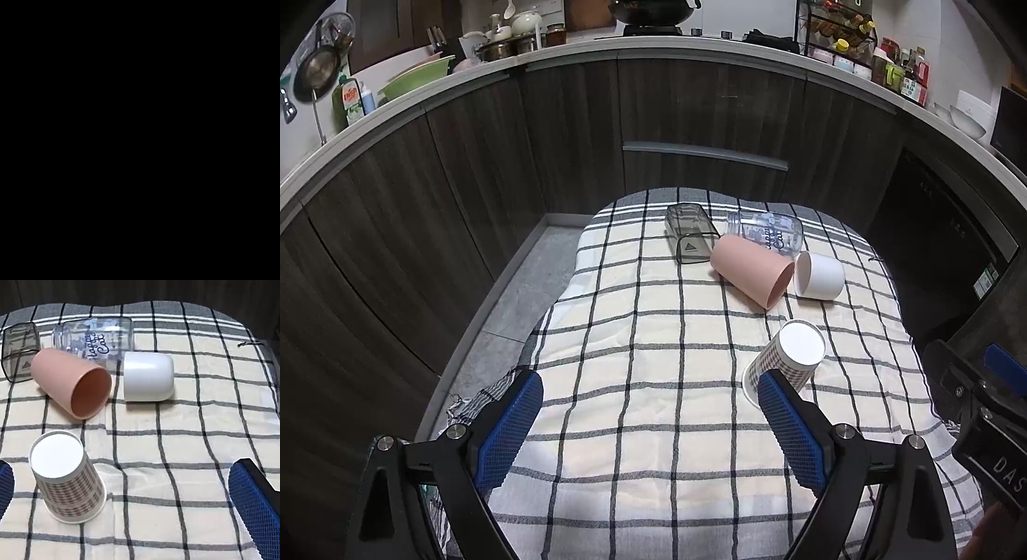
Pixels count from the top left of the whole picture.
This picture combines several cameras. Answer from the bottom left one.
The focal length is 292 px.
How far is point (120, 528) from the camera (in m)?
0.286
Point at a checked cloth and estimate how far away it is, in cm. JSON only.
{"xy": [163, 531], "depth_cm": 27.9}
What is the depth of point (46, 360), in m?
0.398
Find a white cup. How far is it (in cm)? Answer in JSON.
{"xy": [147, 377], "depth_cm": 37.0}
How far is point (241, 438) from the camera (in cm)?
35.4
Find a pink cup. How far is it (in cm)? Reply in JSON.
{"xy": [72, 383], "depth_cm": 35.0}
